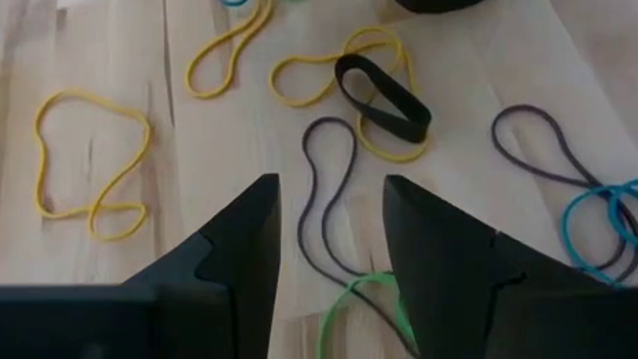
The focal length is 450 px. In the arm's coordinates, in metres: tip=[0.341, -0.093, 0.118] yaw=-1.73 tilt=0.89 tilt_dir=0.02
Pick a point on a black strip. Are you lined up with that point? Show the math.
Black strip: pixel (588, 182)
Going straight down, the gripper lands at: (365, 275)
Gap right in the image ≈ 0.103 m
Gap up in the image ≈ 0.034 m
Image right, in the arm's axes = (cos(yaw), sin(yaw)) = (cos(-1.73), sin(-1.73)) = (-0.159, -0.987)
Image up, in the arm's axes = (-sin(yaw), cos(yaw)) = (0.987, -0.159)
Move = gap right * image right + gap up * image up = 0.103 * (-0.159, -0.987) + 0.034 * (0.987, -0.159) = (0.017, -0.107) m
New position = tip + move = (0.341, -0.093) + (0.017, -0.107) = (0.358, -0.200) m
Distance to move = sqrt(0.017^2 + (-0.107)^2) = 0.108 m
Lined up (within 0.02 m)? 0.108 >= 0.02, so no
